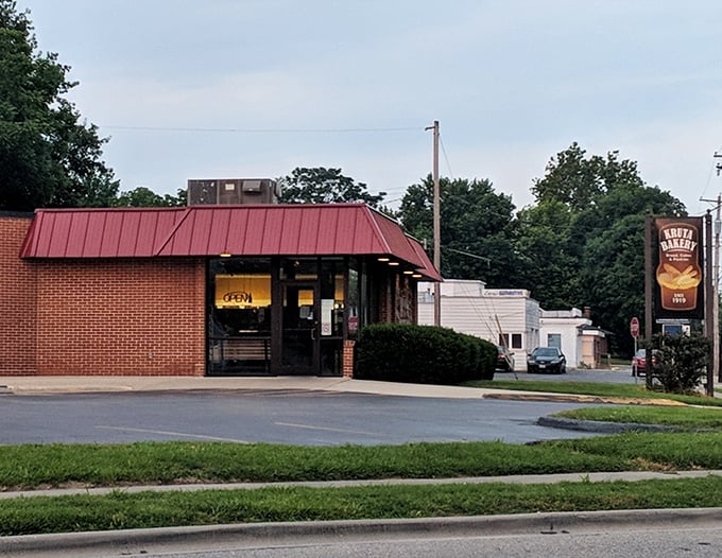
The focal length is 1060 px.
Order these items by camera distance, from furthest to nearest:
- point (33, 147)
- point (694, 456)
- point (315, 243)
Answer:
point (33, 147) > point (315, 243) > point (694, 456)

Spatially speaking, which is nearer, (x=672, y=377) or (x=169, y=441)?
(x=169, y=441)

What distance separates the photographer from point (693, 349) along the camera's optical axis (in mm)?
27188

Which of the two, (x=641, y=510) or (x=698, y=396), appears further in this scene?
(x=698, y=396)

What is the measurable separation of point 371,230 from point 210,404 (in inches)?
321

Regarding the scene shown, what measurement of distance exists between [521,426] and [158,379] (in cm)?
1205

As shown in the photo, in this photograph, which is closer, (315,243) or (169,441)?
(169,441)

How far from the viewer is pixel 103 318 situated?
26.7m

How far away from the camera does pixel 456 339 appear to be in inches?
1048

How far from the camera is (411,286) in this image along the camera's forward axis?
3550 centimetres

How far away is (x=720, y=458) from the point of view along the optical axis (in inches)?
483

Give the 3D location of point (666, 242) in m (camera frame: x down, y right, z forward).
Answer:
(-1.01, 8.43, 29.33)

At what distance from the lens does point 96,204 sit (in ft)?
163

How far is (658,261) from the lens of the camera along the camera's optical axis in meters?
29.4

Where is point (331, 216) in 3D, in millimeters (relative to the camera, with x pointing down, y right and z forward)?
(-1525, -717, 26062)

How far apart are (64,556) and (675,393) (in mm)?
22371

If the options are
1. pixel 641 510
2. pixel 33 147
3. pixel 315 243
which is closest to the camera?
pixel 641 510

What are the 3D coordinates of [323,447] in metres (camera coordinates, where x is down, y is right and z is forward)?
(1.99, -0.45, 12.58)

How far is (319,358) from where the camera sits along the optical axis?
26.4m

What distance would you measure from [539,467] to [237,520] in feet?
13.5

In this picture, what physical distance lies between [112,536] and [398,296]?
25117 millimetres

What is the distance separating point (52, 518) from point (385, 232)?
1889 centimetres

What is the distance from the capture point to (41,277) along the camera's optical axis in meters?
26.8
